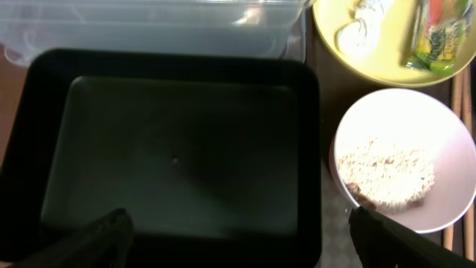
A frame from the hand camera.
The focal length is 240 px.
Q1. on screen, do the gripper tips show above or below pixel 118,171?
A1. below

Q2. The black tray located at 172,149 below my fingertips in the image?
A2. no

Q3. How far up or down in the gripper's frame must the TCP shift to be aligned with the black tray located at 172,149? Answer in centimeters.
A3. down 4.9

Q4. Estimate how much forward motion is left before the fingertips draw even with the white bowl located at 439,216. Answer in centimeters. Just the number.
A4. 7.9

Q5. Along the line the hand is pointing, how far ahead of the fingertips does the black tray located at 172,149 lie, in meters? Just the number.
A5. 0.142

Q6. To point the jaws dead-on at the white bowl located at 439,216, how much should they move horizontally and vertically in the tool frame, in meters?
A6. right 0.167, down 0.077

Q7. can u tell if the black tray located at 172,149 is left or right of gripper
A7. left

